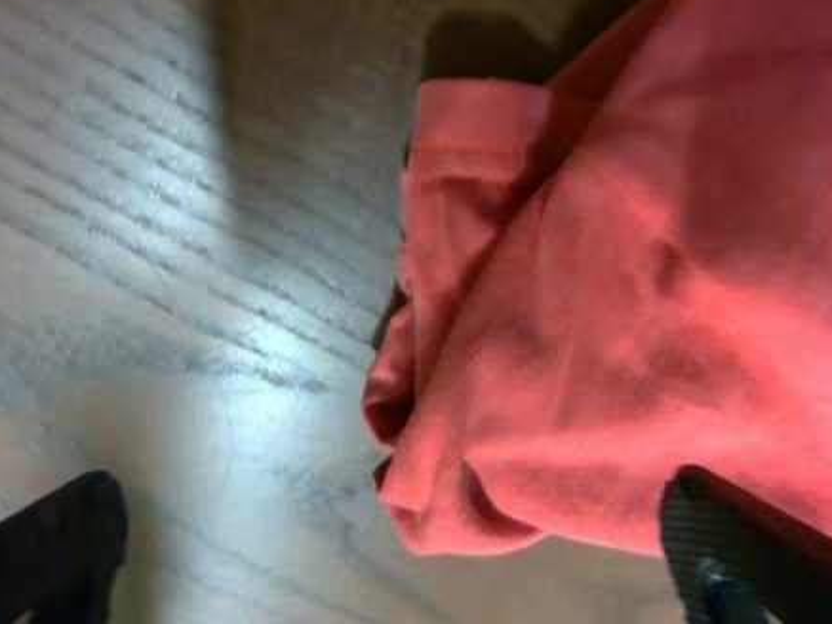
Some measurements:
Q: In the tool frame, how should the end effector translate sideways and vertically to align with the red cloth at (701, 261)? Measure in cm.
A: right 5.6; up 2.7
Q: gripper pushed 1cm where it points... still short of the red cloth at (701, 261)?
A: Yes
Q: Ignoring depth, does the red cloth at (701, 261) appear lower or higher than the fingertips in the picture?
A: Higher
